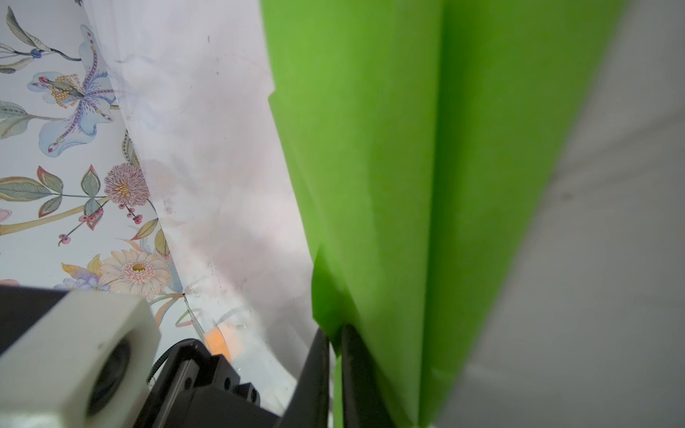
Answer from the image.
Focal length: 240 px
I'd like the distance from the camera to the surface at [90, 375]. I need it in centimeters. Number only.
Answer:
6.1
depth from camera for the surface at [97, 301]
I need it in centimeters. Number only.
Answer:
6.8
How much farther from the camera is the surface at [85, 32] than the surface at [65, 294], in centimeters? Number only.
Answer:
39.7
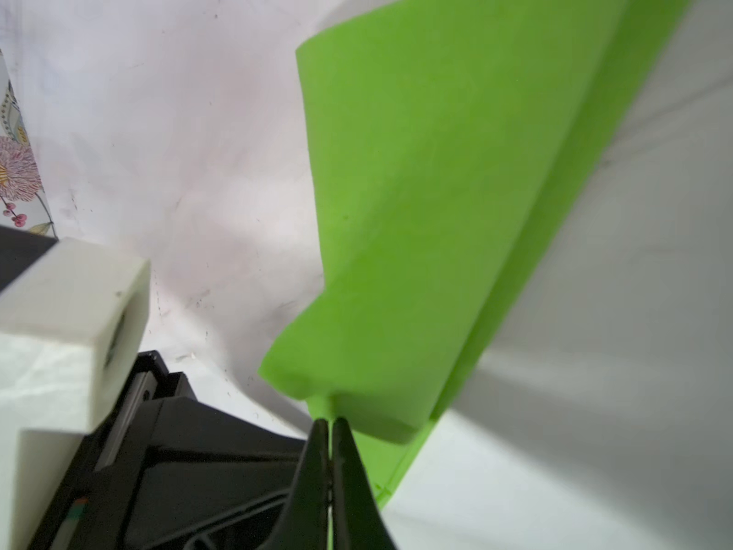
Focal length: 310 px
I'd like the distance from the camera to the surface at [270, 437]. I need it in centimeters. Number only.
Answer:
11.6
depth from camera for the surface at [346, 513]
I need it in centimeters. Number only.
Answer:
6.2
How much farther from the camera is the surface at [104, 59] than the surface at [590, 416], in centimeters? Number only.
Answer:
8.9
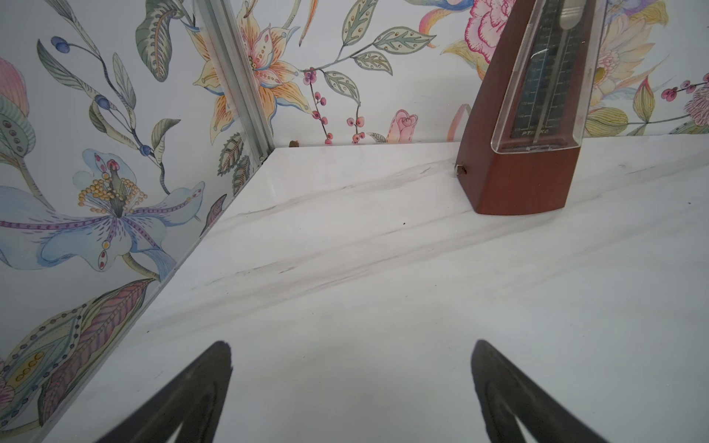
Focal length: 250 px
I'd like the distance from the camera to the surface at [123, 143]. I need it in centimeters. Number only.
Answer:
27.6
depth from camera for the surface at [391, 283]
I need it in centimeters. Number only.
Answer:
22.4
